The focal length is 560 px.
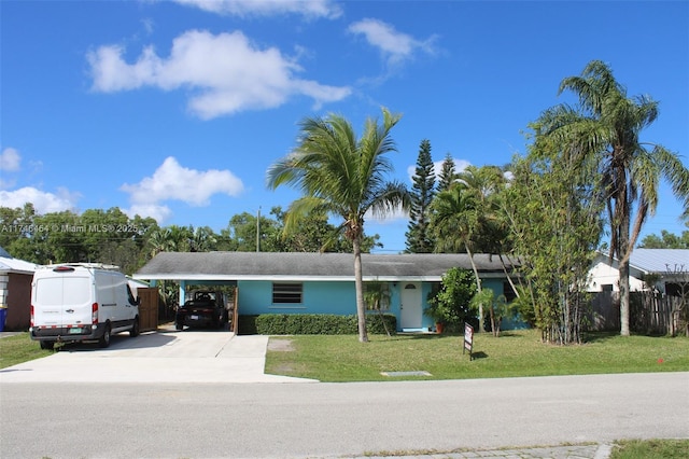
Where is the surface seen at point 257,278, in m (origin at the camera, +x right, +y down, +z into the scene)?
(-3.50, 1.98, 22.55)

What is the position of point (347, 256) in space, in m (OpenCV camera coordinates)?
(0.13, 1.33, 27.16)

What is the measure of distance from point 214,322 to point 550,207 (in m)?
14.7

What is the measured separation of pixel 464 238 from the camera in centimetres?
2094

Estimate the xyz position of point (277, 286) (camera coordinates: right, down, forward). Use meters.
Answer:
(-2.89, 2.43, 24.05)

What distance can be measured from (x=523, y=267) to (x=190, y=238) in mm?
29163

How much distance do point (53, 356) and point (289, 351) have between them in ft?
21.1

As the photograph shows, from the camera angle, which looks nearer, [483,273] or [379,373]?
[379,373]

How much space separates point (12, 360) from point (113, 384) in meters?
5.22

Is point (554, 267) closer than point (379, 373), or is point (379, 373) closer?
point (379, 373)

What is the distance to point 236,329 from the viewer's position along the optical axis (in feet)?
71.3

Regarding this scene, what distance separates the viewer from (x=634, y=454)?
235 inches

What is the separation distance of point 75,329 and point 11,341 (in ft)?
14.3

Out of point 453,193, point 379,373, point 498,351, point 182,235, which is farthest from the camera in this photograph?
point 182,235

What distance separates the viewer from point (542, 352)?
52.7 feet

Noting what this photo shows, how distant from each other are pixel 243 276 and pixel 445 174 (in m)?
35.2

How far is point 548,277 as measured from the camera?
17.8m

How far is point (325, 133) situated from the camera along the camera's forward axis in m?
17.5

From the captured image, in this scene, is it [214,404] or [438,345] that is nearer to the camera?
[214,404]

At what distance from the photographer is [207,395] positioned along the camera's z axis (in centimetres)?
965

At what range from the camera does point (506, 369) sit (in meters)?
14.1

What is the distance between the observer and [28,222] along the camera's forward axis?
64.1 m

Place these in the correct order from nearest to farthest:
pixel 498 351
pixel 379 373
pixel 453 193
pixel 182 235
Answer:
pixel 379 373 → pixel 498 351 → pixel 453 193 → pixel 182 235
